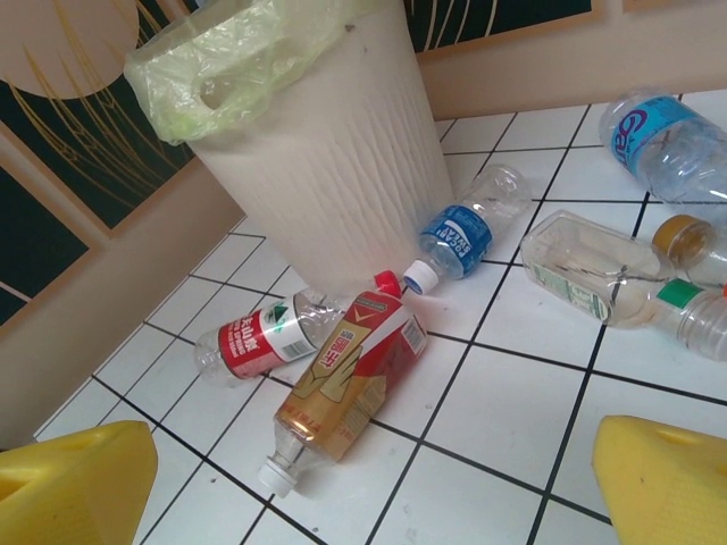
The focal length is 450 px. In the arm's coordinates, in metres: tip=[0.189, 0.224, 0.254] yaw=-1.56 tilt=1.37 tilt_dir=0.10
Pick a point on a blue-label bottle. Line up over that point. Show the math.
Blue-label bottle: pixel (460, 236)
Going straight down, the gripper lands: below the image
Gap right in the image ≈ 0.018 m
Gap up in the image ≈ 0.305 m
Image right, in the arm's axes = (cos(yaw), sin(yaw)) = (cos(-1.56), sin(-1.56)) = (0.011, -1.000)
Image up, in the arm's axes = (-sin(yaw), cos(yaw)) = (1.000, 0.011)
Move = gap right * image right + gap up * image up = 0.018 * (0.011, -1.000) + 0.305 * (1.000, 0.011) = (0.305, -0.015) m
New position = tip + move = (0.189, 0.224) + (0.305, -0.015) = (0.494, 0.209) m
Length of the move = sqrt(0.305^2 + (-0.015)^2) = 0.305 m
Already lined up (within 0.02 m)? 0.305 >= 0.02, so no
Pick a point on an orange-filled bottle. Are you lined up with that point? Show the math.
Orange-filled bottle: pixel (341, 380)
Going straight down, the gripper lands: below the image
Gap right in the image ≈ -0.103 m
Gap up in the image ≈ 0.175 m
Image right, in the arm's axes = (cos(yaw), sin(yaw)) = (cos(-1.56), sin(-1.56)) = (0.011, -1.000)
Image up, in the arm's axes = (-sin(yaw), cos(yaw)) = (1.000, 0.011)
Move = gap right * image right + gap up * image up = -0.103 * (0.011, -1.000) + 0.175 * (1.000, 0.011) = (0.174, 0.105) m
New position = tip + move = (0.189, 0.224) + (0.174, 0.105) = (0.363, 0.329) m
Length of the move = sqrt(0.174^2 + 0.105^2) = 0.203 m
Lined up (within 0.02 m)? 0.203 >= 0.02, so no
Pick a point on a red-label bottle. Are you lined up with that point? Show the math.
Red-label bottle: pixel (256, 341)
Going straight down, the gripper lands: below the image
Gap right in the image ≈ -0.200 m
Gap up in the image ≈ 0.257 m
Image right, in the arm's axes = (cos(yaw), sin(yaw)) = (cos(-1.56), sin(-1.56)) = (0.011, -1.000)
Image up, in the arm's axes = (-sin(yaw), cos(yaw)) = (1.000, 0.011)
Move = gap right * image right + gap up * image up = -0.200 * (0.011, -1.000) + 0.257 * (1.000, 0.011) = (0.255, 0.203) m
New position = tip + move = (0.189, 0.224) + (0.255, 0.203) = (0.444, 0.427) m
Length of the move = sqrt(0.255^2 + 0.203^2) = 0.326 m
Lined up (within 0.02 m)? 0.326 >= 0.02, so no
